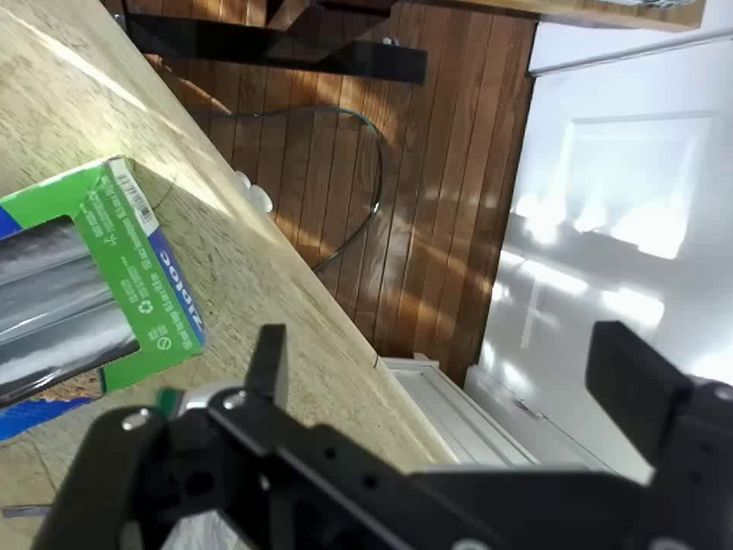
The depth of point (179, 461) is 4.3 in.
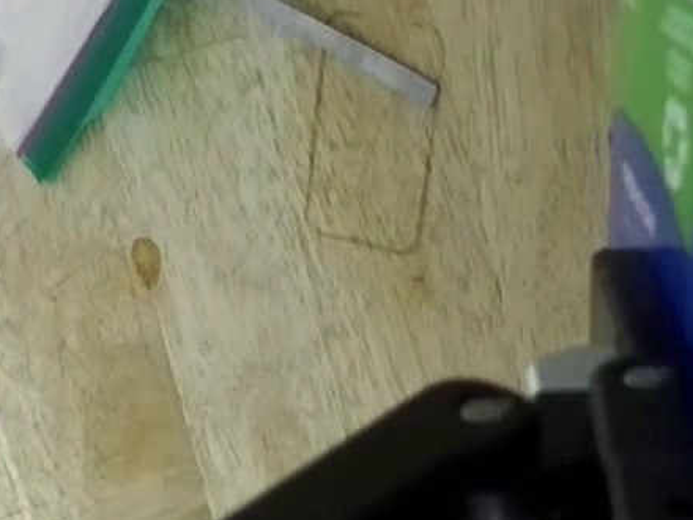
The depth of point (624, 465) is 4.0 in.
